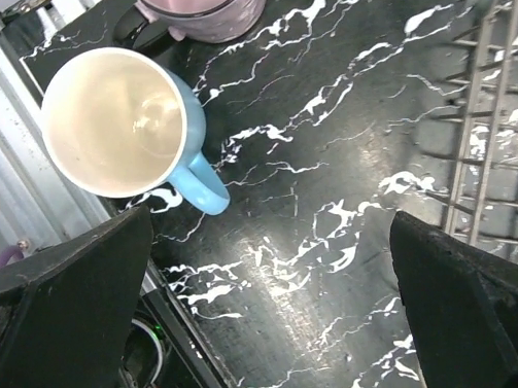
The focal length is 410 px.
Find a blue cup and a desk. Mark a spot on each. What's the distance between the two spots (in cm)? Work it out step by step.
Blue cup: at (122, 132), depth ≈ 30.0 cm
Desk: at (333, 179), depth ≈ 32.1 cm
Offset in the image plane ≈ 16.4 cm
Depth offset = 32.1 - 30.0 = 2.1 cm
Total distance = √(offset in the image plane² + depth offset²) = √(16.4² + 2.1²) = 16.5 cm
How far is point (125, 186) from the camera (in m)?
0.232
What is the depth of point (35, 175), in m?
0.335
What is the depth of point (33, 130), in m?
0.332
